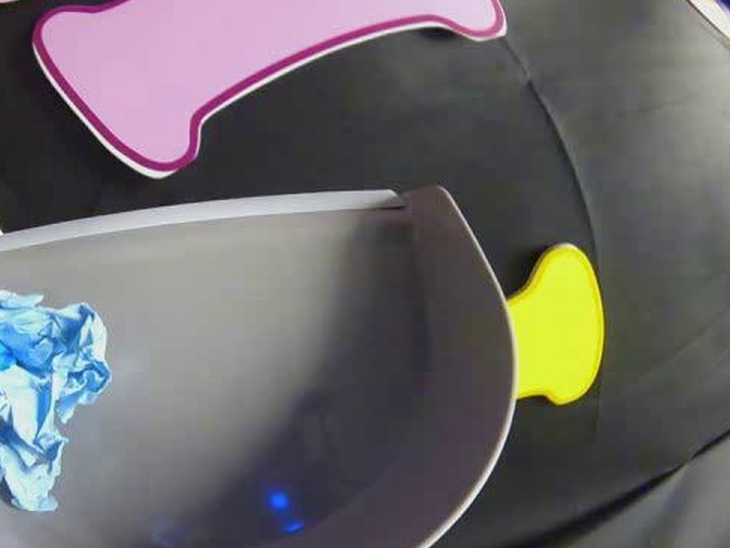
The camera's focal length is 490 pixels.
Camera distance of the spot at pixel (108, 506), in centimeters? 11.7 cm
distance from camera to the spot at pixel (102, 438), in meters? 0.129 m
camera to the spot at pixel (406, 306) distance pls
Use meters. 0.175 m
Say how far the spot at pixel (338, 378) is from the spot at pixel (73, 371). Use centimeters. 8.9 cm
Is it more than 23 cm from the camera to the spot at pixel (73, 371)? no
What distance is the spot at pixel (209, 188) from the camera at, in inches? 11.2 in
